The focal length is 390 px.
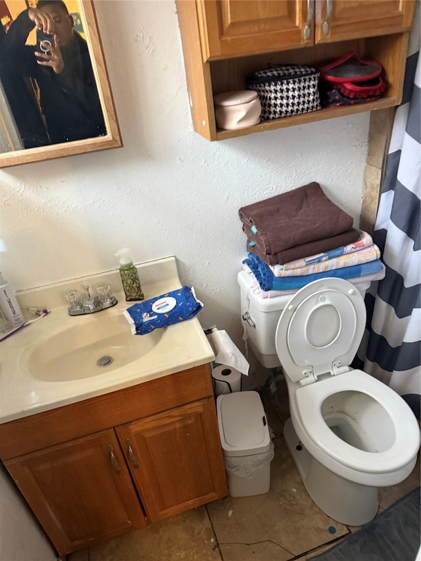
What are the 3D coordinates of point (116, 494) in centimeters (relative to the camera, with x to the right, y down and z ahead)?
(-29, 66, 119)

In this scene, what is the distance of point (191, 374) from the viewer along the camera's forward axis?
1.05 meters

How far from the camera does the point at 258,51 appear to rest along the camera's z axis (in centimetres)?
94

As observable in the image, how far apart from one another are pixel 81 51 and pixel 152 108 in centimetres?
23

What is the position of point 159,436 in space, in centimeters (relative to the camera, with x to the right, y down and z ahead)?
(-15, 46, 113)

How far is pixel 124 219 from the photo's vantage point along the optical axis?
127 centimetres

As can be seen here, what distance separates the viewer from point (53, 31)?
955mm

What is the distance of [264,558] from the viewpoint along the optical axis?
1.28 meters

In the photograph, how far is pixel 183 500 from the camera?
1.31 meters

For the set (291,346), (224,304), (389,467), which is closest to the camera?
(389,467)

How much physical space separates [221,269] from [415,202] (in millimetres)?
704

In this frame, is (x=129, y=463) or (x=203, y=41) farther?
(x=129, y=463)

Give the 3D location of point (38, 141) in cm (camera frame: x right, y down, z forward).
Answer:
(-47, -38, 105)

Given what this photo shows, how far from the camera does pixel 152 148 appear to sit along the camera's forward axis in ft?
3.90

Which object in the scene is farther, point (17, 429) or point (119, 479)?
point (119, 479)

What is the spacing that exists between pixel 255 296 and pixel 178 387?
43 cm

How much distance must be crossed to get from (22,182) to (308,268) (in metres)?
0.92

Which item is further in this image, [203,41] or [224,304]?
[224,304]

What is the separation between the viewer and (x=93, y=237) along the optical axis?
4.16 feet

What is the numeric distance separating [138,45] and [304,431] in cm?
124

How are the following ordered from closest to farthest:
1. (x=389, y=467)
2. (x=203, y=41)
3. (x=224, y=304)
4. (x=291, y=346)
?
(x=203, y=41)
(x=389, y=467)
(x=291, y=346)
(x=224, y=304)

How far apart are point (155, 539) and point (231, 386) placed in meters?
0.59

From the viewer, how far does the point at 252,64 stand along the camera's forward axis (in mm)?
1165
